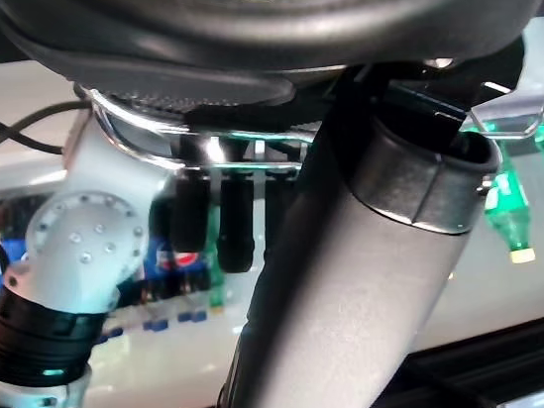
1. How far off is the surface at column 226, row 287 from the surface at column 32, row 191? Roughly is fine.
~14 in
2. How far back from the lens is the surface at column 542, row 306? Roughly is fine.
~29 in
3. The surface at column 226, row 287 further away than the surface at column 543, row 274? Write 1 for yes and 0 for no.
0
4. How much further away from here is the surface at column 525, row 121 than the surface at column 32, row 191? Roughly is fine.
~5 in
